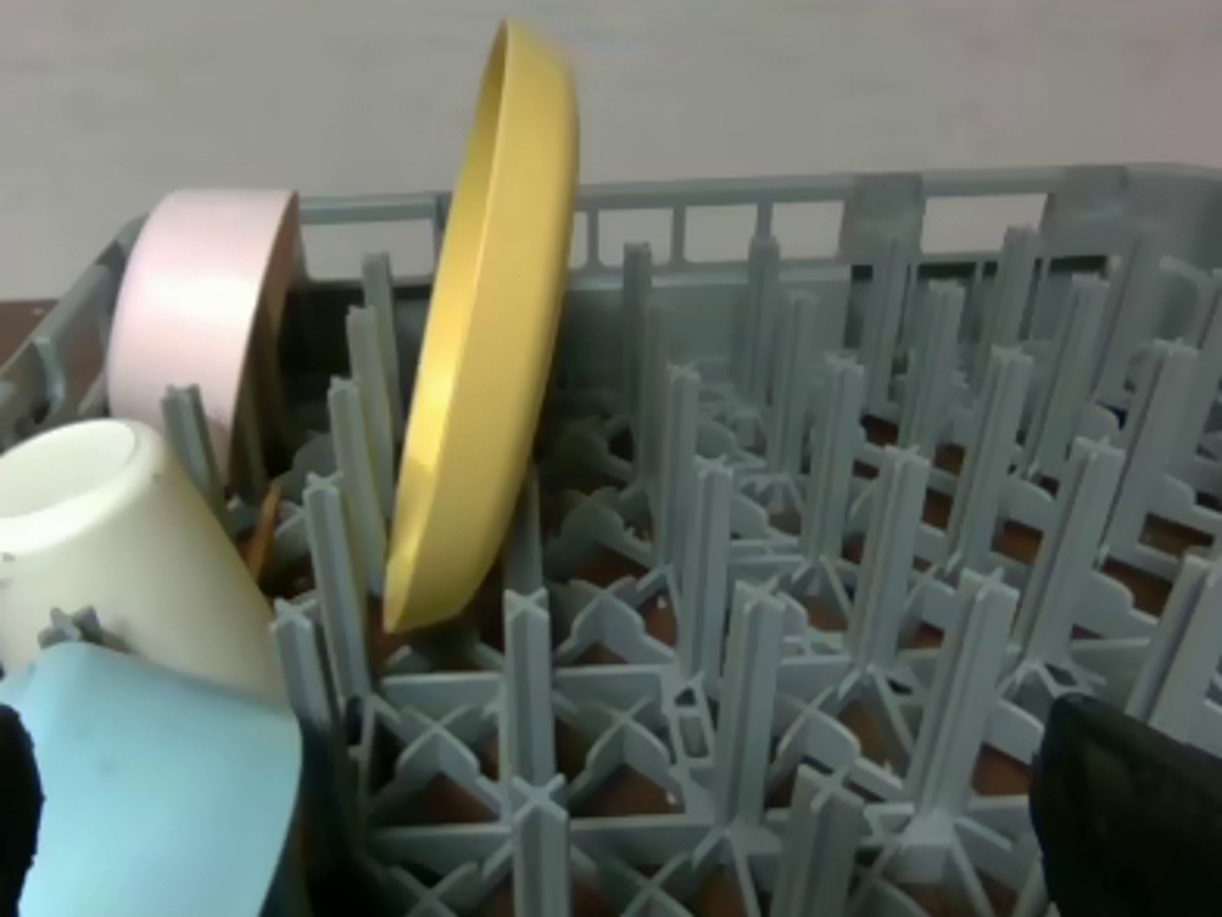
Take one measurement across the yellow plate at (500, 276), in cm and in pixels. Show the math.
Actual size ~ 14.9 cm
Opposite edges: (434, 621), (545, 45)
Size in pixels = sqrt((545 - 434)**2 + (621 - 45)**2) = 587 px
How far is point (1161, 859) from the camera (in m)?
0.077
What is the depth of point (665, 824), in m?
0.264
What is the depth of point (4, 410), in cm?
30.3
